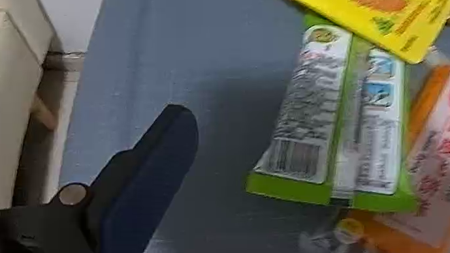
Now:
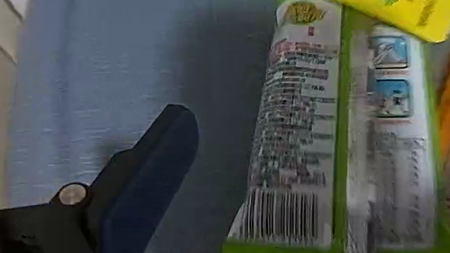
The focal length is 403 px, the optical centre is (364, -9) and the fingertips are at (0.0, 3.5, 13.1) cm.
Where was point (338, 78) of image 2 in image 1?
[343, 78]
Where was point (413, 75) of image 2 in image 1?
[394, 82]
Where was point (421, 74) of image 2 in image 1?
[400, 83]
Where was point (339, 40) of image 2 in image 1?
[347, 55]
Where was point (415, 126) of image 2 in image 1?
[391, 113]
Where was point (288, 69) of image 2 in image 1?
[309, 69]
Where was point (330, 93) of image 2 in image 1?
[336, 86]
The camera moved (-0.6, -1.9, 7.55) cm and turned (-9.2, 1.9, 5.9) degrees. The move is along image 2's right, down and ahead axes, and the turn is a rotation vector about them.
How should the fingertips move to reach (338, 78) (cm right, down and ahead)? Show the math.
Same point in image 1: (343, 78)
Lens distortion: small
Without the rotation = (343, 78) rotated by (9.2, -1.9, -5.9) degrees = (336, 15)
Shift in y = 15 − 78 = -63 px
Pixels from centre = 15 − (-9) = 24 px
Depth = (focal length × move down − pixels from centre × move ahead) ÷ shift = (403 × (-1.9) − 24 × 7.55) ÷ (-63) = (-765.7 − 181.2) ÷ (-63) = -946.9 ÷ (-63) = 15.0 cm
Right of the camera = (x − centre x) × depth ÷ focal length = (338 − 364) × 15.0 ÷ 403 = -1.0 cm
Down from the camera = (y − centre y) × depth ÷ focal length = (78 − (-9)) × 15.0 ÷ 403 = 3.2 cm
From the fingertips = (right, down, depth) − fingertips = (-1.0, 3.2, 15.0) − (0.0, 3.5, 13.1) = (-1.0, -0.3, 1.9) cm
Between the fingers? no
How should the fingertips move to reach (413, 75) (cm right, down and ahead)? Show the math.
Same point in image 1: (394, 82)
Lens distortion: small
Without the rotation = (394, 82) rotated by (9.2, -1.9, -5.9) degrees = (386, 13)
Shift in y = 13 − 75 = -62 px
Pixels from centre = 13 − (-9) = 22 px
Depth = (focal length × move down − pixels from centre × move ahead) ÷ shift = (403 × (-1.9) − 22 × 7.55) ÷ (-62) = (-765.7 − 166.1) ÷ (-62) = -931.8 ÷ (-62) = 15.0 cm
Right of the camera = (x − centre x) × depth ÷ focal length = (413 − 364) × 15.0 ÷ 403 = 1.8 cm
Down from the camera = (y − centre y) × depth ÷ focal length = (75 − (-9)) × 15.0 ÷ 403 = 3.1 cm
From the fingertips = (right, down, depth) − fingertips = (1.8, 3.1, 15.0) − (0.0, 3.5, 13.1) = (1.8, -0.4, 1.9) cm
Between the fingers? no
